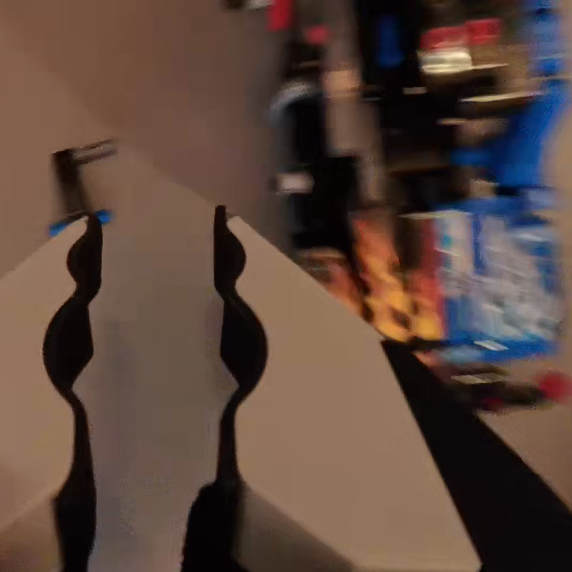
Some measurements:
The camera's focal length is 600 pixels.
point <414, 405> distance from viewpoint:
8.8 cm
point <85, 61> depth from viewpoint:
22.7 cm
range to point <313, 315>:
10.3 cm
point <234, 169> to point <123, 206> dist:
4.6 cm
